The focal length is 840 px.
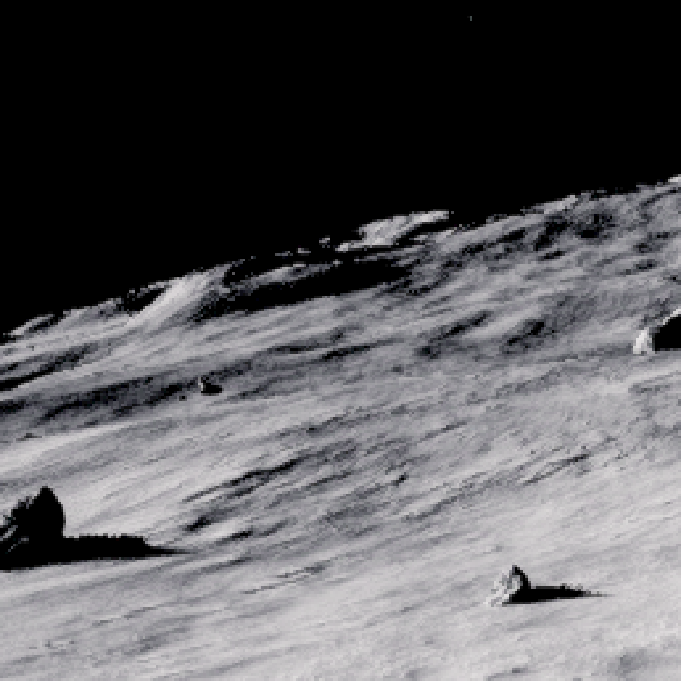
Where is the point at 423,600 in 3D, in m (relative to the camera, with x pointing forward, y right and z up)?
(13.98, 1.28, -4.17)

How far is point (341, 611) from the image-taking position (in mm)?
14196

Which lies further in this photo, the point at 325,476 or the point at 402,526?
the point at 325,476

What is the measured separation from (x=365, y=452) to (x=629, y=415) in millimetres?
10000

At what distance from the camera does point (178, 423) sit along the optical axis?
5962 centimetres

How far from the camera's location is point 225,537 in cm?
2479

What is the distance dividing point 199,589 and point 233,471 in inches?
701

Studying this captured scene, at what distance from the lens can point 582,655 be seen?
898cm

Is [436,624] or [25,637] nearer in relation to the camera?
[436,624]

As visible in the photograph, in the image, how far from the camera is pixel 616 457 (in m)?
25.1

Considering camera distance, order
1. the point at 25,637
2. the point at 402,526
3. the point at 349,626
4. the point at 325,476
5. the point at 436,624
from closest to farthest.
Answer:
the point at 436,624 → the point at 349,626 → the point at 25,637 → the point at 402,526 → the point at 325,476

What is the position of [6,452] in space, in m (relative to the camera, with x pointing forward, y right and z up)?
(68.36, -27.53, -9.23)

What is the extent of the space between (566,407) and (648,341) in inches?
1136

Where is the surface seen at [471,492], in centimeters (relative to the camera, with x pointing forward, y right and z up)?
(2451, 361, -428)

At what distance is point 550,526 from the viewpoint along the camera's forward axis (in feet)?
60.9

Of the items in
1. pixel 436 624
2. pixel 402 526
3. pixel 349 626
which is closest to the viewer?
pixel 436 624

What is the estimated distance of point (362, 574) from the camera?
17177mm

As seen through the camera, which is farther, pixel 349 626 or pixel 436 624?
pixel 349 626

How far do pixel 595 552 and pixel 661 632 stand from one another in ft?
19.8

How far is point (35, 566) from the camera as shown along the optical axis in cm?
2572

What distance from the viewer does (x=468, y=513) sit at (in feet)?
71.0

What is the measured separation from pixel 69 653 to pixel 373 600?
16.8 ft

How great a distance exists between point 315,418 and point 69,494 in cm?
1394
